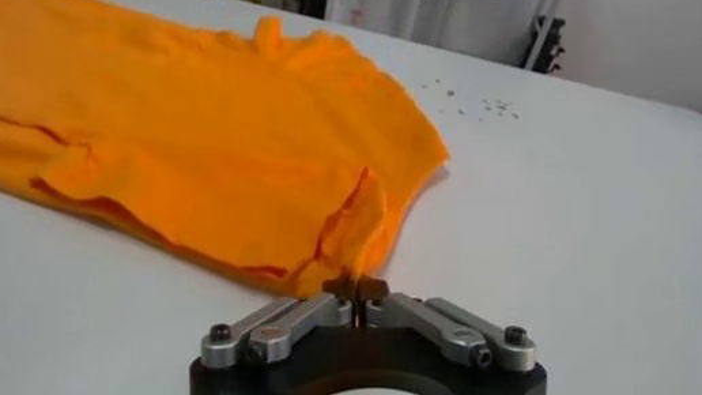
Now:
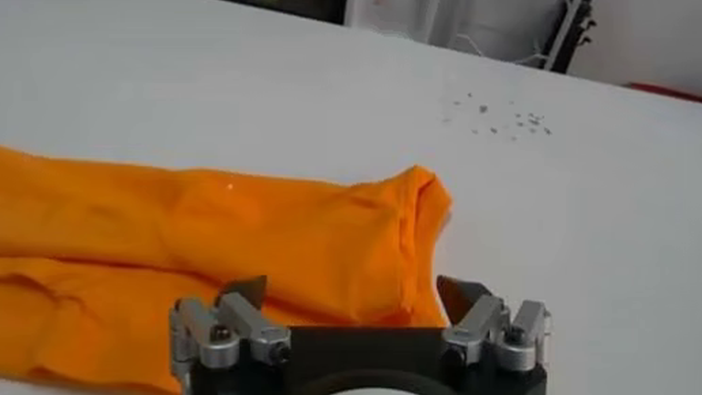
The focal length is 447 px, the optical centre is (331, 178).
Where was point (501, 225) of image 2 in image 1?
[466, 193]
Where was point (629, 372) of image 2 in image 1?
[600, 334]
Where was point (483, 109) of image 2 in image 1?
[450, 93]
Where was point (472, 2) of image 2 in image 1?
[447, 26]
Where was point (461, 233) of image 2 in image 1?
[424, 198]
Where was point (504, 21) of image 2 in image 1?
[477, 46]
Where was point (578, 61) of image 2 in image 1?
hidden
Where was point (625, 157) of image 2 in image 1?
[593, 142]
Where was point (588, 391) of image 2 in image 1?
[557, 352]
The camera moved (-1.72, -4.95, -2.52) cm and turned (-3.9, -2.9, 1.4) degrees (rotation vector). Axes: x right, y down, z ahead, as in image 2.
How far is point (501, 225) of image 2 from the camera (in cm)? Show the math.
In image 1: (466, 193)
Lens distortion: small
Without the rotation = (466, 193) rotated by (3.9, 2.9, -1.4) degrees = (491, 159)
Parallax in y = 159 - 225 = -66 px
Pixels from centre = 159 - 178 = -19 px
Depth = (focal length * move down - pixels from centre * move ahead) / parallax = (447 * (-4.95) - (-19) * (-2.52)) / (-66) = (-2212.65 - 47.88) / (-66) = -2260.53 / (-66) = 34.3 cm
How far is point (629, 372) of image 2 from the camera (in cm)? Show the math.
In image 1: (600, 334)
Lens distortion: small
Without the rotation = (600, 334) rotated by (3.9, 2.9, -1.4) degrees = (629, 298)
Parallax in y = 298 - 372 = -74 px
Pixels from centre = 298 - 178 = 120 px
Depth = (focal length * move down - pixels from centre * move ahead) / parallax = (447 * (-4.95) - 120 * (-2.52)) / (-74) = (-2212.65 - (-302.4)) / (-74) = -1910.25 / (-74) = 25.8 cm
